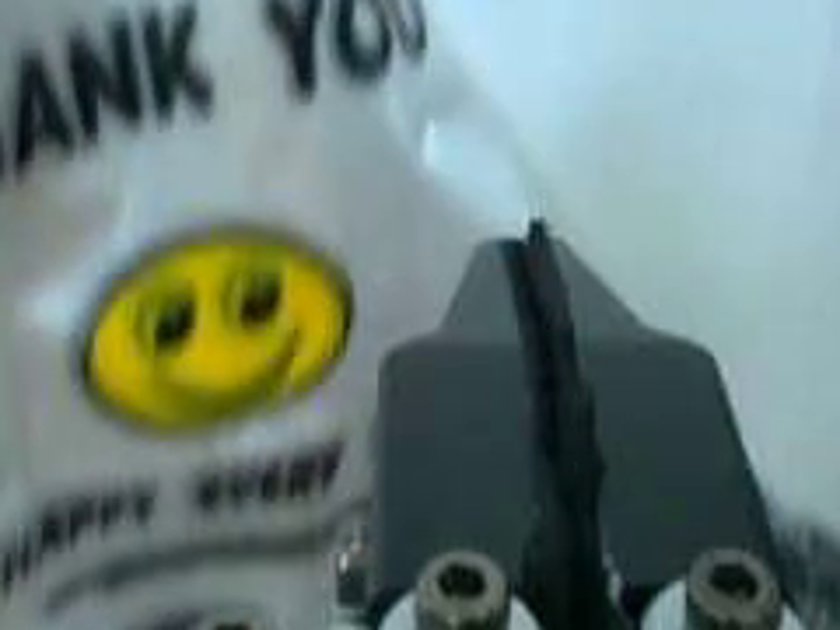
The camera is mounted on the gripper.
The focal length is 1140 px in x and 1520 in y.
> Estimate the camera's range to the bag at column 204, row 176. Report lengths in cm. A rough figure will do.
Close to 45 centimetres.
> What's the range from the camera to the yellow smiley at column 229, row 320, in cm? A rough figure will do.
The yellow smiley at column 229, row 320 sits about 47 centimetres away.
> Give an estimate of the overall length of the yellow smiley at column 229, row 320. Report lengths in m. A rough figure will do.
Roughly 0.10 metres at its longest.
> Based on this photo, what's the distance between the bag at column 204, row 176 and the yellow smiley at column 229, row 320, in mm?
Straight line: 46 millimetres.
